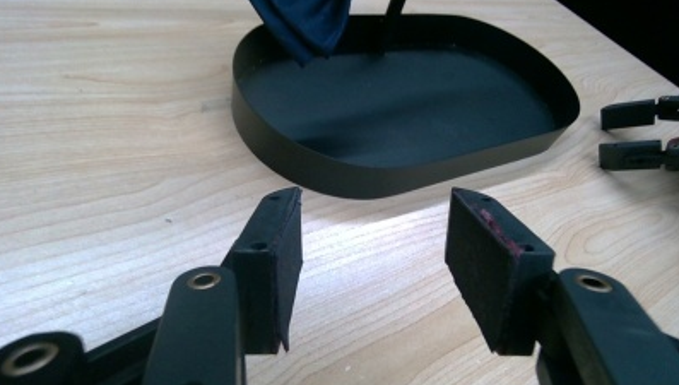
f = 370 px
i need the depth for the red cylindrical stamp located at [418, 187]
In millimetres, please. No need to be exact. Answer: red cylindrical stamp not visible
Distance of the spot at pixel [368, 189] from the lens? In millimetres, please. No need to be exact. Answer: 215 millimetres
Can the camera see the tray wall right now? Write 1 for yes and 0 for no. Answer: 1
